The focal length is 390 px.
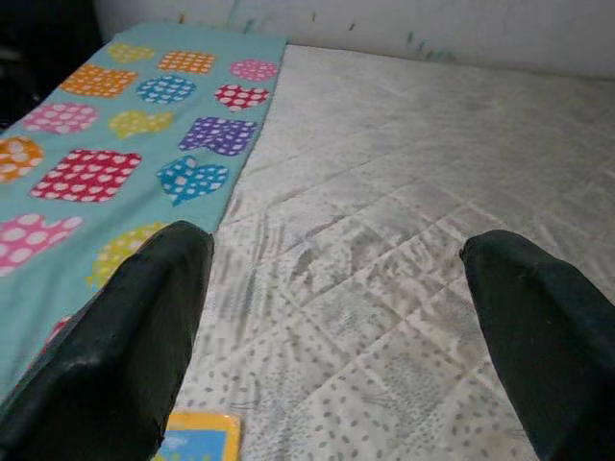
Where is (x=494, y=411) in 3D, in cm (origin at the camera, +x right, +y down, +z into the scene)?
(20.7, 20.4, 43.5)

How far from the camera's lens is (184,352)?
0.083m

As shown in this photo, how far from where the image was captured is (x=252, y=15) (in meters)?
1.188

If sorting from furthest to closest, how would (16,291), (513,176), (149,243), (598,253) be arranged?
(513,176) > (598,253) > (16,291) > (149,243)

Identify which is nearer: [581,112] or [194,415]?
[194,415]

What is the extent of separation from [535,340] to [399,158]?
0.753 m

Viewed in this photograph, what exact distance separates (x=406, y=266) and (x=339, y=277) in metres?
0.106

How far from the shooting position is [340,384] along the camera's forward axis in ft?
1.456

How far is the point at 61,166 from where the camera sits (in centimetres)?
67.0

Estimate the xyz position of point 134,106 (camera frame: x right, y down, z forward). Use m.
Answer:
(-0.374, -0.263, 0.836)

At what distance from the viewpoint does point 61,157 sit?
687 millimetres

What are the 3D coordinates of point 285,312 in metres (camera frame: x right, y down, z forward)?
(-0.029, 0.109, 0.507)

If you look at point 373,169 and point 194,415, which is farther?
point 373,169

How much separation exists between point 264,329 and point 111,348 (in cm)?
44.7

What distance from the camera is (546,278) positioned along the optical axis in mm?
72

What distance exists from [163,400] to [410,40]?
134.0 cm

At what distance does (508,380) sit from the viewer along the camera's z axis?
0.274 ft

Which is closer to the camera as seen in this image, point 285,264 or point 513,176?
point 285,264

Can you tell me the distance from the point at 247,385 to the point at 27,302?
0.289 meters

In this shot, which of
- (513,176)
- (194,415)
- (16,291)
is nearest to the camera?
(194,415)

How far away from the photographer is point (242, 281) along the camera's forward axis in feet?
1.757

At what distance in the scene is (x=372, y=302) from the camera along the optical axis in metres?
0.530

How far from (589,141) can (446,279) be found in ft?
2.171
